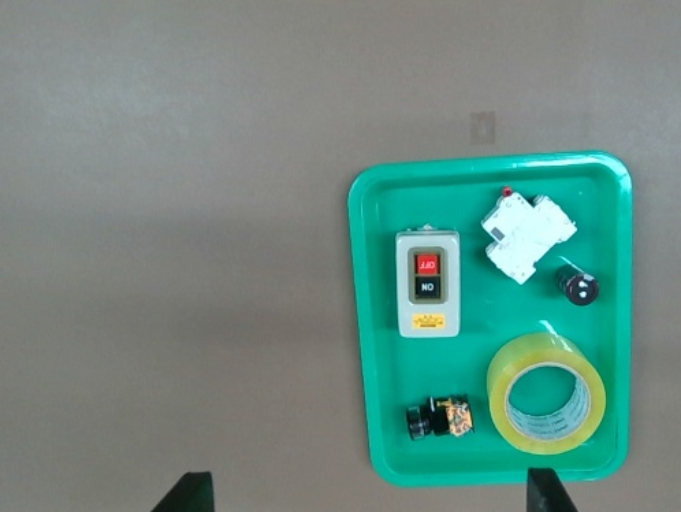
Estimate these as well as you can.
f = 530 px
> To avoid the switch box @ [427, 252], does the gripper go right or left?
left
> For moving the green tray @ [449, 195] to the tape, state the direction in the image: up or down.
down
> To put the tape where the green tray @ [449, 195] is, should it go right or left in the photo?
left
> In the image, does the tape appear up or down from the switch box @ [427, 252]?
down
